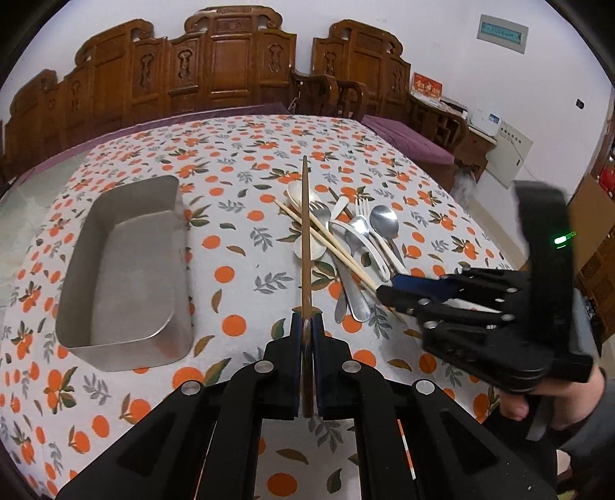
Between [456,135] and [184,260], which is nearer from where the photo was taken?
[184,260]

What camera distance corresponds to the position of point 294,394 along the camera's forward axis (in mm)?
71

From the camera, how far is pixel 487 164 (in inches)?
50.31

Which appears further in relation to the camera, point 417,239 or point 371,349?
point 417,239

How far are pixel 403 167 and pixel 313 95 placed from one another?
593 millimetres

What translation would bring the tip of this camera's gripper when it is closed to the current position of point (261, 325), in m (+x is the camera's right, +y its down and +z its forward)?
(-0.040, 0.021, 0.068)

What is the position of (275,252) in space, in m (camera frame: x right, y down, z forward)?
(-0.035, -0.010, 0.255)

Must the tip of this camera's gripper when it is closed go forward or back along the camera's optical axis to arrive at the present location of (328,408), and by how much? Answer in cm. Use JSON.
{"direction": "back", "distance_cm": 6.5}

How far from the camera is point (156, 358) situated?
0.474ft

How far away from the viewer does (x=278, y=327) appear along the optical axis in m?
0.200

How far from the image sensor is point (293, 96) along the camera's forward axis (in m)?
1.026

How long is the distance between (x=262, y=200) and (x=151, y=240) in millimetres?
157

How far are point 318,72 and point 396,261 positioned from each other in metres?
1.329

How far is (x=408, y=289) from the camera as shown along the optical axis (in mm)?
187

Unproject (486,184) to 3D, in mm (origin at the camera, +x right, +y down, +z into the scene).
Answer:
(1346, -586, 1332)

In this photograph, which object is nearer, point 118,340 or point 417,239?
point 118,340

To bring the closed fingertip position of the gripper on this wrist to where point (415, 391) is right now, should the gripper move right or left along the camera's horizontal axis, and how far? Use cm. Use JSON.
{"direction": "right", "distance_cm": 3.6}

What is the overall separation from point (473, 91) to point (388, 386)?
2135mm

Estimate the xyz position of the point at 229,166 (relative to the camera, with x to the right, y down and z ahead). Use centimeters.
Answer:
(-13.2, -16.2, 36.5)

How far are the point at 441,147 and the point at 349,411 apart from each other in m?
1.474

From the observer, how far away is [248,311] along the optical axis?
0.673ft

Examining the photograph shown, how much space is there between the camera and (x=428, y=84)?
1176 millimetres

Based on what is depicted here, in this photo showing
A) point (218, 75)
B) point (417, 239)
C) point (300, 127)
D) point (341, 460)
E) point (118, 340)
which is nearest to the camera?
point (341, 460)

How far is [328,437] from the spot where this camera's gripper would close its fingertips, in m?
0.101

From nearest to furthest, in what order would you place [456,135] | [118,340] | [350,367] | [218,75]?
[350,367] → [118,340] → [218,75] → [456,135]

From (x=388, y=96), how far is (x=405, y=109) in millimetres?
162

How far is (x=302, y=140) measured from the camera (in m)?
0.483
